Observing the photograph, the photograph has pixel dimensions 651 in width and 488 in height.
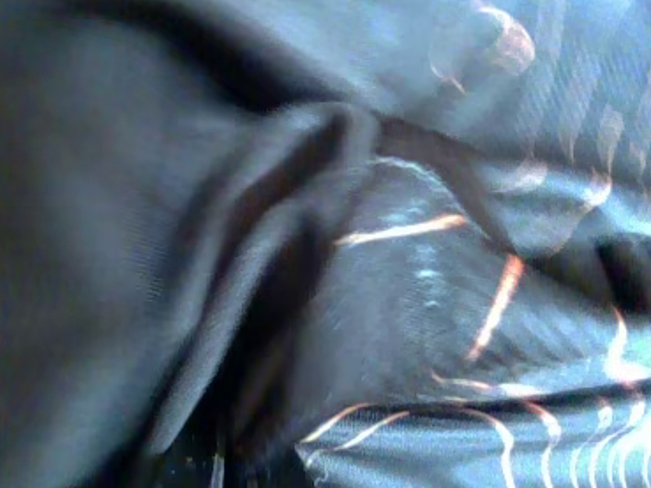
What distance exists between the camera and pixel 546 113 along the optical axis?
134 mm

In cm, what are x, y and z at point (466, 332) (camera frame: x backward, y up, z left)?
(-12.6, -1.8, -2.9)

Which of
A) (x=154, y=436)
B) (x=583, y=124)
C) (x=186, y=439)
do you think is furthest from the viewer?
(x=583, y=124)

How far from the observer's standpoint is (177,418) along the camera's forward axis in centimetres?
9.7

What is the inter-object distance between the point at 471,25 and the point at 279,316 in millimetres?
72

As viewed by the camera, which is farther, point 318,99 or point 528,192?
point 528,192

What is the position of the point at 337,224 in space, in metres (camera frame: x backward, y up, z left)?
(-0.110, 0.004, -0.002)

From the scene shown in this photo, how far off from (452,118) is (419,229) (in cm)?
2.5

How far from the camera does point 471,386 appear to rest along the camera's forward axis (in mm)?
128

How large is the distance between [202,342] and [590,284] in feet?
0.312

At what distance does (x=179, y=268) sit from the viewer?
3.75 inches

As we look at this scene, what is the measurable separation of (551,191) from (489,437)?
0.056 m

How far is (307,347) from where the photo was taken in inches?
4.21

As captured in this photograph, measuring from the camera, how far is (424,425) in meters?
0.123

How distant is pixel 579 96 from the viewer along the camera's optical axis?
0.138 m

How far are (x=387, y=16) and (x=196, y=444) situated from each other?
85mm

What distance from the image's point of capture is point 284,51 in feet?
0.332

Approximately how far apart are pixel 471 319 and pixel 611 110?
0.062 metres

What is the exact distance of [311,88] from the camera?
0.105 m

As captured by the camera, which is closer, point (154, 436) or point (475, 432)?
point (154, 436)

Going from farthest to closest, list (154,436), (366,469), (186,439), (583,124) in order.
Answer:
(583,124) → (366,469) → (154,436) → (186,439)

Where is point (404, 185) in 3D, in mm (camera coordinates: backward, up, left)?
(-117, 12, -15)
